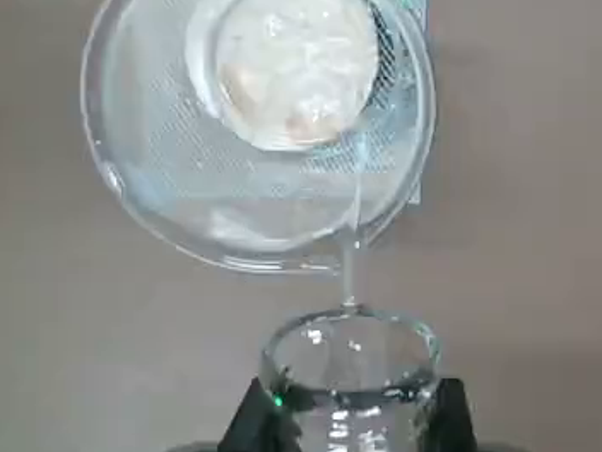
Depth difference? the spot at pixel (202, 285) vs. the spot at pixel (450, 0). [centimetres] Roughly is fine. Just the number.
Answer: 8
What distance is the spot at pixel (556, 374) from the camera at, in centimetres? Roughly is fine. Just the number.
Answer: 47
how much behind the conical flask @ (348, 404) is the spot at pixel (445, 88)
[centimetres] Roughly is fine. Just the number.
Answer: 27
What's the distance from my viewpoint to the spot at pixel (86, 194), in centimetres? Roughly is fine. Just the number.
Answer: 45
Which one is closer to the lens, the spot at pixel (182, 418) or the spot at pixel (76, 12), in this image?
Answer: spot at pixel (76, 12)
